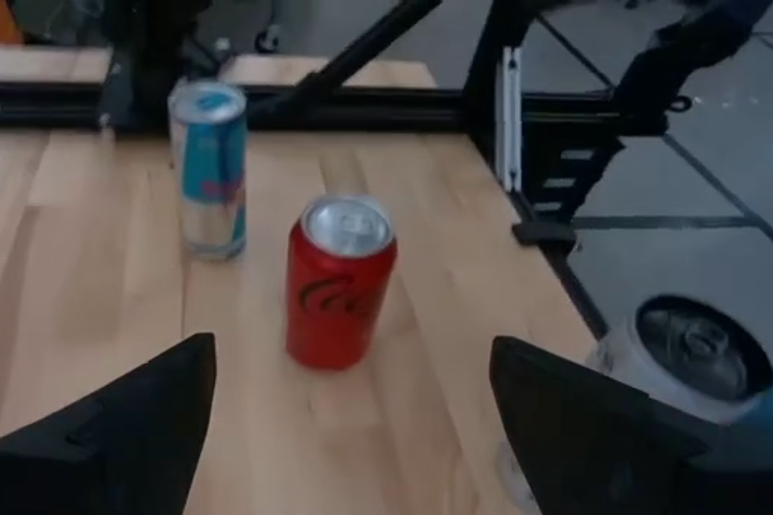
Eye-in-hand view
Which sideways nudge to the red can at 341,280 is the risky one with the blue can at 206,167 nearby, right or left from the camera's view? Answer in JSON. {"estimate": "left"}
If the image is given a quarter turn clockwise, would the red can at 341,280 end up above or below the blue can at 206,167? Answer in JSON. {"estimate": "below"}
